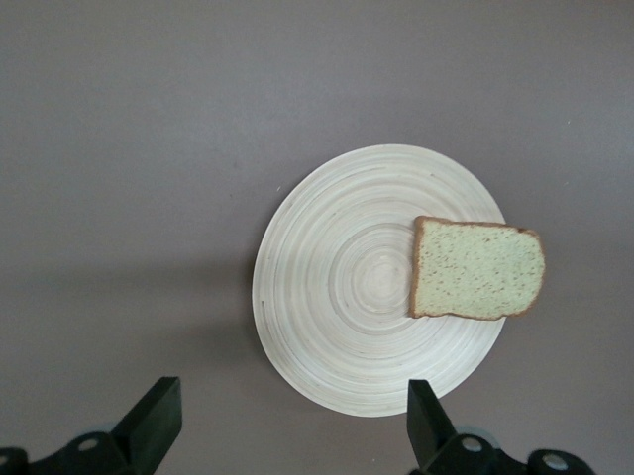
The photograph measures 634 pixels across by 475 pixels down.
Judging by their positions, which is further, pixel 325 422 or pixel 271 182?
pixel 325 422

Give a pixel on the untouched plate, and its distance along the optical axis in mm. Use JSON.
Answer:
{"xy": [337, 287], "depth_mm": 427}

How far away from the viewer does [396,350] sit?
449mm

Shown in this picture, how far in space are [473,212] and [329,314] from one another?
0.197 metres

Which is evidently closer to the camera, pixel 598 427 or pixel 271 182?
pixel 271 182

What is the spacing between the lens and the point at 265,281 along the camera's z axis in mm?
383

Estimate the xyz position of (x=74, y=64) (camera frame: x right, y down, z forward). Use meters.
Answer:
(-0.227, -0.164, 0.352)

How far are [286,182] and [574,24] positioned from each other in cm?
39.5

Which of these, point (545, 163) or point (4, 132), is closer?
point (4, 132)

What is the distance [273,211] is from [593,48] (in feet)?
1.436

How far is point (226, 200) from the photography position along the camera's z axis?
0.400m

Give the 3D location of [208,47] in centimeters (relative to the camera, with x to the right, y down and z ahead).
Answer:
(-11.0, -19.1, 37.5)

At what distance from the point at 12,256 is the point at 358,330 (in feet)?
1.168

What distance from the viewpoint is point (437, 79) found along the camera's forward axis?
43.0 cm

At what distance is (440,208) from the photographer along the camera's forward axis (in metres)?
0.430

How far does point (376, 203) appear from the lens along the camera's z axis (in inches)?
16.43

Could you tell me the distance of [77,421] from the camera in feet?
1.298

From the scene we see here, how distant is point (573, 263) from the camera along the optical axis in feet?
1.652
